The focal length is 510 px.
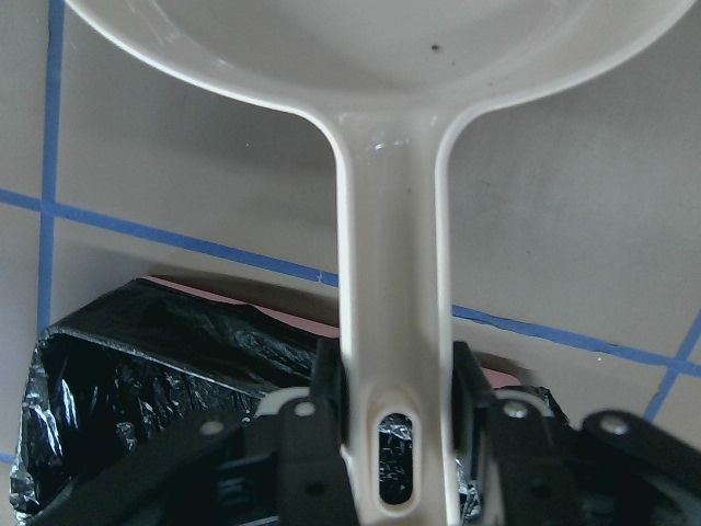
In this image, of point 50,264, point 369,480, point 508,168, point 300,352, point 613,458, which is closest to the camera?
point 613,458

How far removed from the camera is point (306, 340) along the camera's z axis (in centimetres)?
32.2

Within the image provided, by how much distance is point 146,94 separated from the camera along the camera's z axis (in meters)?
0.331

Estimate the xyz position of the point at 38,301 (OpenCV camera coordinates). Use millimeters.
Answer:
(-231, 29, 369)

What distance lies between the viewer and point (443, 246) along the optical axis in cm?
14.0

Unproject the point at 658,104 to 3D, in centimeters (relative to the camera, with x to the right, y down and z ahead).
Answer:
(19.7, -10.2, 32.9)

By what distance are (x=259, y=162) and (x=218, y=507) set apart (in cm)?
26.7

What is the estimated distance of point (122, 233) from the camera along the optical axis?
0.354m

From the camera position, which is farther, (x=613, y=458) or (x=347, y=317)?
(x=347, y=317)

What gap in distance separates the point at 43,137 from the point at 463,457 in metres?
0.344

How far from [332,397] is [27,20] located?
1.110ft

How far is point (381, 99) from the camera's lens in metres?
0.151

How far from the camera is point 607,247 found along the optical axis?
0.351 meters

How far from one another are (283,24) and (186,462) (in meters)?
0.144

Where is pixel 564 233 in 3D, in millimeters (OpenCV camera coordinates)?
(144, -19, 349)

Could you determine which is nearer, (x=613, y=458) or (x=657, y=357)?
(x=613, y=458)

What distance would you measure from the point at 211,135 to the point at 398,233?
233mm

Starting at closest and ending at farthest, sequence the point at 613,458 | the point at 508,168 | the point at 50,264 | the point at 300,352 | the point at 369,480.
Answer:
the point at 613,458 → the point at 369,480 → the point at 300,352 → the point at 508,168 → the point at 50,264

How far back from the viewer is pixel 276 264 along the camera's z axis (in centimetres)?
35.7

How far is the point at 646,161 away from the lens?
33.7 cm

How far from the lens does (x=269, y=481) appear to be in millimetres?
103

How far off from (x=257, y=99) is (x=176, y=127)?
218 millimetres

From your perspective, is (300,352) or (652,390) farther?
(652,390)
